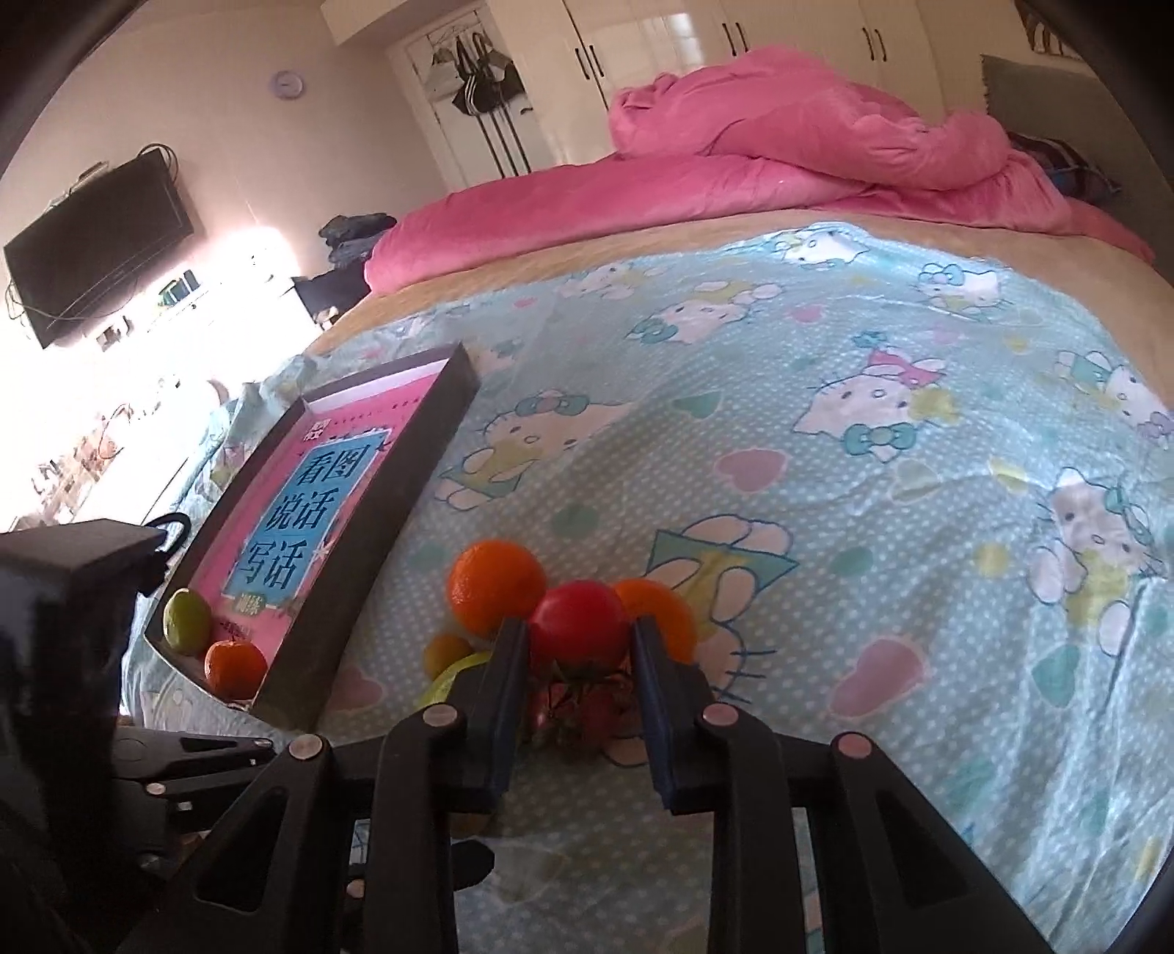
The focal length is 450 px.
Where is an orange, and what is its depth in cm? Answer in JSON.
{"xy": [495, 581], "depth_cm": 17.3}
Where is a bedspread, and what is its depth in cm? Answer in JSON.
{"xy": [894, 468], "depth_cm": 17.6}
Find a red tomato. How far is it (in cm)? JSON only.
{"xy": [580, 624], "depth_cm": 11.4}
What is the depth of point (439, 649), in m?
0.176
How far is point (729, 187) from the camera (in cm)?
51.1
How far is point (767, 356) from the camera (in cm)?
26.4
